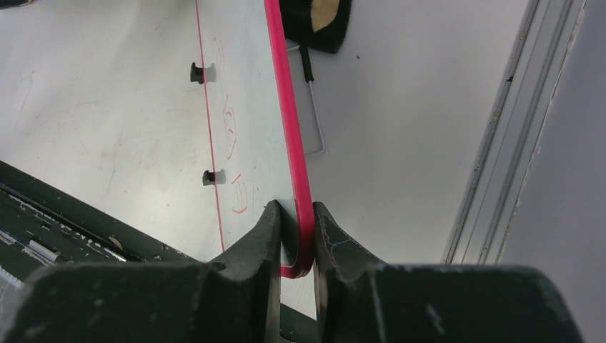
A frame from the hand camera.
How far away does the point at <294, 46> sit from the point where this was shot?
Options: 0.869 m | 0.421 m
0.421 m

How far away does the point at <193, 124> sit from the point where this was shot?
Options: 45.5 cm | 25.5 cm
45.5 cm

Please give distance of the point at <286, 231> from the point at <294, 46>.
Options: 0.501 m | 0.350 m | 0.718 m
0.350 m

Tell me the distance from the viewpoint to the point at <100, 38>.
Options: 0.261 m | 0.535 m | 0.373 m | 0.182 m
0.535 m

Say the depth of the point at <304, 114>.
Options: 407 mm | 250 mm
407 mm

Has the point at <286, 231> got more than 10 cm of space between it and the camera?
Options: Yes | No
Yes

